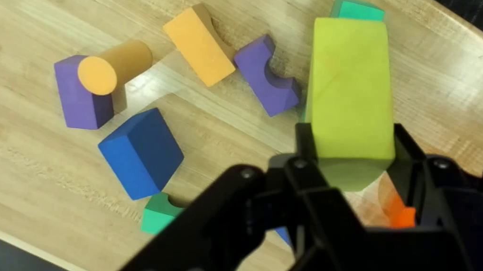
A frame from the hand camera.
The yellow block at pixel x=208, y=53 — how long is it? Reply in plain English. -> I make the yellow block at pixel x=208, y=53 about 74 mm.
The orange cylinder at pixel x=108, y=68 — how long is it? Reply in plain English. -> I make the orange cylinder at pixel x=108, y=68 about 80 mm.
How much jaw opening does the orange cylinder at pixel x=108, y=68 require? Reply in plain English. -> Just about 37 mm.
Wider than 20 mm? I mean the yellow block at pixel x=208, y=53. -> Yes
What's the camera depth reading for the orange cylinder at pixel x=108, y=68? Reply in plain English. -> I'd say 326 mm.
